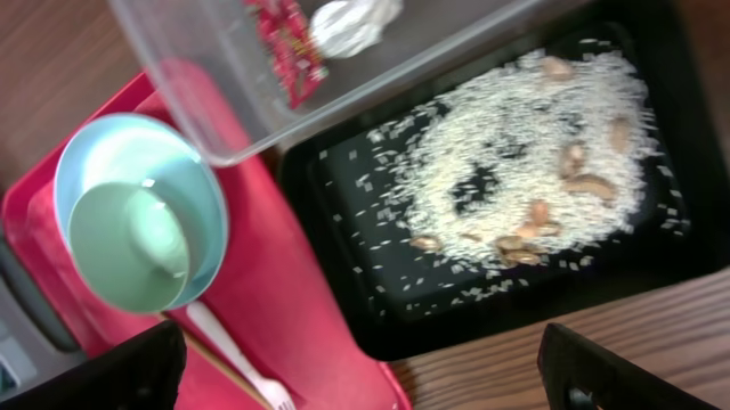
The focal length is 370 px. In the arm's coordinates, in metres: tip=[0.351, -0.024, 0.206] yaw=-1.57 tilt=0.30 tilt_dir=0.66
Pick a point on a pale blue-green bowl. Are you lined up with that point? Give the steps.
Pale blue-green bowl: pixel (128, 148)
Going straight down, the gripper lands at: (412, 198)
Error right in the image: about -0.265 m
Error up in the image: about 0.037 m
Image right, in the arm's axes = (cos(yaw), sin(yaw)) = (cos(-1.57), sin(-1.57)) = (0.001, -1.000)
Image up, in the arm's axes = (-sin(yaw), cos(yaw)) = (1.000, 0.001)
Move = error right * image right + error up * image up = -0.265 * (0.001, -1.000) + 0.037 * (1.000, 0.001) = (0.037, 0.265) m
New position = tip + move = (0.351, -0.024) + (0.037, 0.265) = (0.388, 0.241) m
Length of the move = sqrt(0.037^2 + 0.265^2) = 0.268 m
Lined up (within 0.02 m)? 0.268 >= 0.02, so no
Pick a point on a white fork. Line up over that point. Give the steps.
White fork: pixel (269, 387)
Going straight down, the gripper lands at: (412, 198)
Error right in the image: about -0.134 m
Error up in the image: about -0.196 m
Image right, in the arm's axes = (cos(yaw), sin(yaw)) = (cos(-1.57), sin(-1.57)) = (0.001, -1.000)
Image up, in the arm's axes = (-sin(yaw), cos(yaw)) = (1.000, 0.001)
Move = error right * image right + error up * image up = -0.134 * (0.001, -1.000) + (-0.196) * (1.000, 0.001) = (-0.196, 0.134) m
New position = tip + move = (0.351, -0.024) + (-0.196, 0.134) = (0.155, 0.110) m
Length of the move = sqrt((-0.196)^2 + 0.134^2) = 0.237 m
Lined up before moving (within 0.02 m)? 0.237 >= 0.02, so no
